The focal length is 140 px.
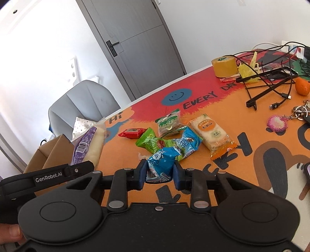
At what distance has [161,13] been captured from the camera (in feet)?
4.460

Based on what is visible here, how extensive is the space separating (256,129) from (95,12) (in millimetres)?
1925

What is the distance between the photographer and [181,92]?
16.24 inches

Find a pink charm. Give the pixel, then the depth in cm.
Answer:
(277, 123), 18.5 cm

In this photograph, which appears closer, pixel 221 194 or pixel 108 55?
pixel 221 194

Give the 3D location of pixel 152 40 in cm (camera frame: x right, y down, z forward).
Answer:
(-8.1, -107.6, 155.9)

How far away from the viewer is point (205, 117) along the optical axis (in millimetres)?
249

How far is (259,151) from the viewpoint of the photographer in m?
0.174

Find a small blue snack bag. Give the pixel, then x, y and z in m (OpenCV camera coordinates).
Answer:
[161,162], at (0.002, 0.030, 0.126)

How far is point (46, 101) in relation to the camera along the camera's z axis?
5.078ft

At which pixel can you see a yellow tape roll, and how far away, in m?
(224, 66), 0.356 m

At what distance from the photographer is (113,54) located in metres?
1.533

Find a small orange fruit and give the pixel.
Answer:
(301,86)

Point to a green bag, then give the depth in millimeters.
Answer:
(150, 142), 251 millimeters

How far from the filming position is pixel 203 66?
129.9 centimetres

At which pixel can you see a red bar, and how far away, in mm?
[131, 133], 319 mm

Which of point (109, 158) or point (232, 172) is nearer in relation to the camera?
point (232, 172)

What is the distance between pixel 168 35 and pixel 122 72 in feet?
2.434

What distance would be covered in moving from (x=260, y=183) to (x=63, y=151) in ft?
1.221

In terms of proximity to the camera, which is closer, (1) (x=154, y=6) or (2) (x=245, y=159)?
(2) (x=245, y=159)

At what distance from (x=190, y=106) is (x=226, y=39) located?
757 millimetres

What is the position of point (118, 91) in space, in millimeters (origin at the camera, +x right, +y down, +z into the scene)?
(-529, -479, 1788)

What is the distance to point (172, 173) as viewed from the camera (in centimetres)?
12.4
